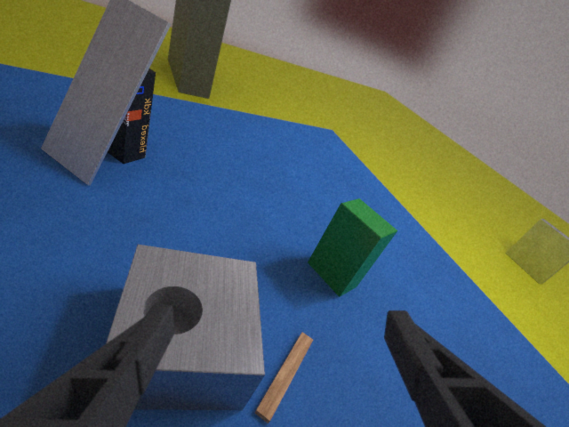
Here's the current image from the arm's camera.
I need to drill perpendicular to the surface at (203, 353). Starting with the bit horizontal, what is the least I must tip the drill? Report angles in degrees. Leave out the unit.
90
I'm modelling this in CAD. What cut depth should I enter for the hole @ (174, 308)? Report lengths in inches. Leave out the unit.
1.1
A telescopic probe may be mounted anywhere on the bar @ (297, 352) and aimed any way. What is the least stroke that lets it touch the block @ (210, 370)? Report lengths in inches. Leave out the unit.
0.3
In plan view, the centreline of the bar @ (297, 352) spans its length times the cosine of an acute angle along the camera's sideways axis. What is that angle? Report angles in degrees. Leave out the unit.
62
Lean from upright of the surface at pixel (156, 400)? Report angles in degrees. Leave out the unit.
0
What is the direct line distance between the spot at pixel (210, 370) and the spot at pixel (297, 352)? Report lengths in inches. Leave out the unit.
4.1
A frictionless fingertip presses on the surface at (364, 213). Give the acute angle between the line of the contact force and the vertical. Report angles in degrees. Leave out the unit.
0
